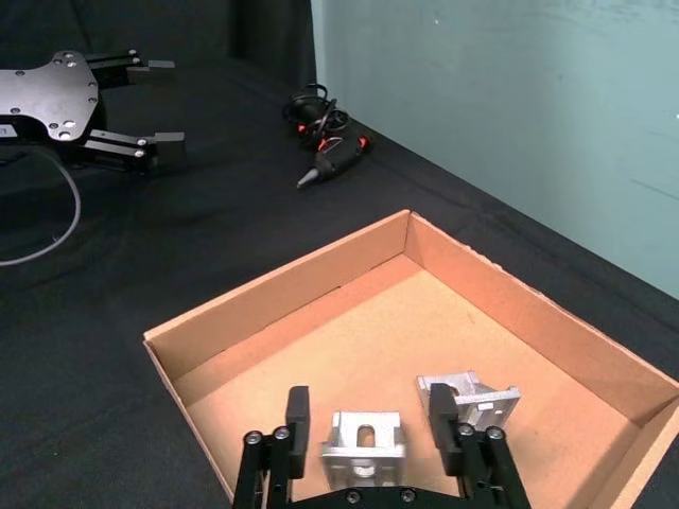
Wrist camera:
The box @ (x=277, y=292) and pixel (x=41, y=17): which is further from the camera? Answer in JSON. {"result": "pixel (x=41, y=17)"}
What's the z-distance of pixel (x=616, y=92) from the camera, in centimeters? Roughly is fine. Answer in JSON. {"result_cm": 54}
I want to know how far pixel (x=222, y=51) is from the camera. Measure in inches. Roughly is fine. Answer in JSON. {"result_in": 31}
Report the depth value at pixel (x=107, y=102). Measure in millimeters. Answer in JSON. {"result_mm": 559}
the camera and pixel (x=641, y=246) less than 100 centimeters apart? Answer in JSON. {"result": true}
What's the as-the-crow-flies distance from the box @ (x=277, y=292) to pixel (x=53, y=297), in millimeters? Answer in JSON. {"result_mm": 162}
